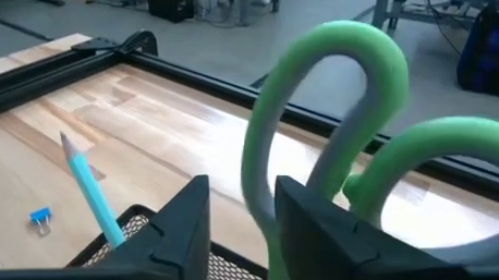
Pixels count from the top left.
Operator: How big a vertical shift, in the gripper frame, aims the gripper at the blue eraser seen at (37, 217) in cm? Reply in plain English.
Robot: Viewed through the wrist-mounted camera, the blue eraser seen at (37, 217) is displaced vertically from the gripper's boresight by 11cm down.
Operator: Do I correct left or right to get aligned with the blue eraser seen at (37, 217)? Reply in plain English.
Robot: To line up with the blue eraser seen at (37, 217), the gripper must shift left.
Operator: the depth at the scissors seen at (483, 138) in cm? Reply in plain English.
Robot: The distance from the camera to the scissors seen at (483, 138) is 7cm.
